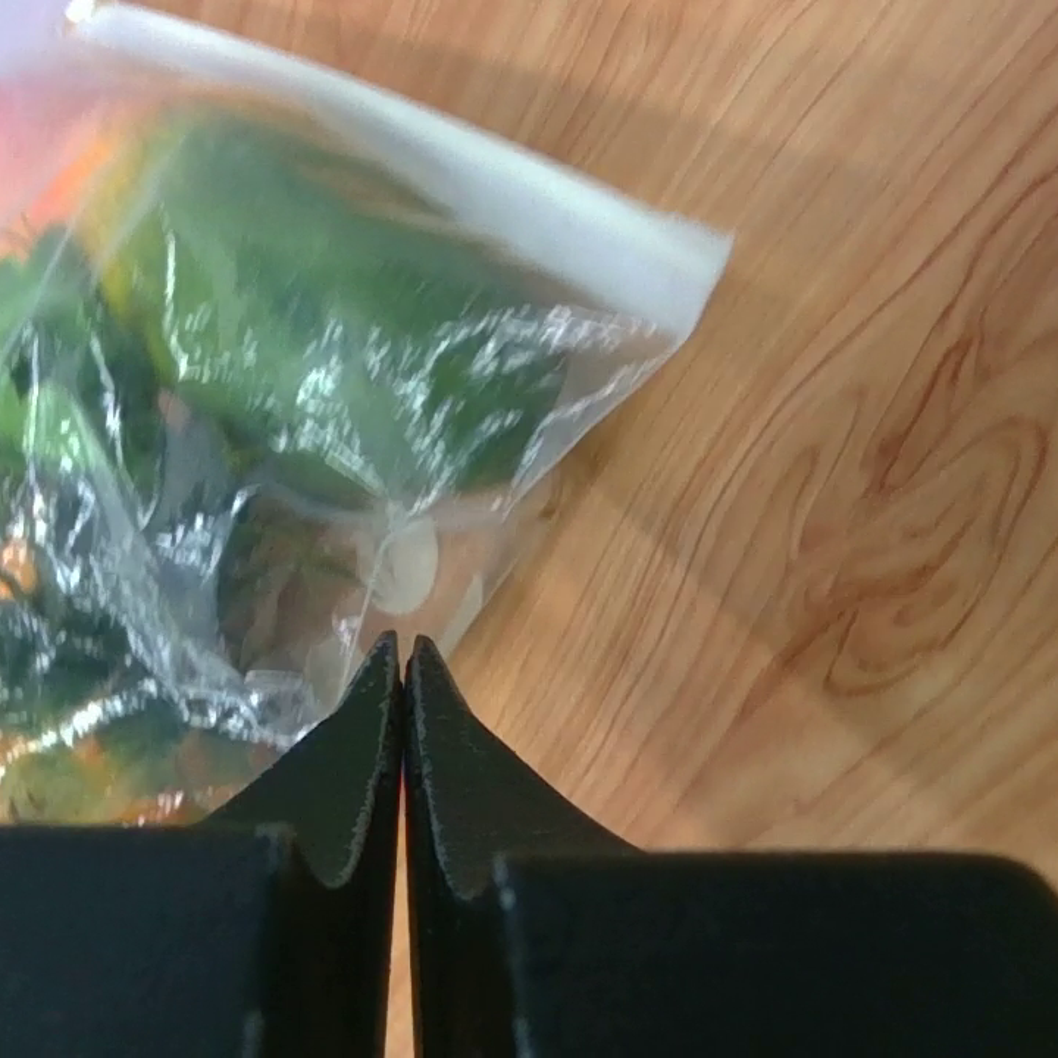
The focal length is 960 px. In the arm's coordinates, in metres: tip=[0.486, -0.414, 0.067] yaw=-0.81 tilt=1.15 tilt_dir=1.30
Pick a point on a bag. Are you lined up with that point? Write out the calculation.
Bag: pixel (224, 325)
Spot straight below the gripper: (587, 646)
Error right in the picture ≈ -0.015 m
Error up in the picture ≈ 0.051 m
Picture right, in the arm's axes = (cos(yaw), sin(yaw)) = (cos(-0.81), sin(-0.81)) = (0.689, -0.724)
Picture up, in the arm's axes = (-sin(yaw), cos(yaw)) = (0.724, 0.689)
Move = error right · picture right + error up · picture up = -0.015 · (0.689, -0.724) + 0.051 · (0.724, 0.689) = (0.027, 0.046) m
Target = tip + move = (0.486, -0.414) + (0.027, 0.046) = (0.513, -0.368) m
Length of the move = √(0.027² + 0.046²) = 0.053 m
Lined up (within 0.02 m)? 0.053 ≥ 0.02, so no
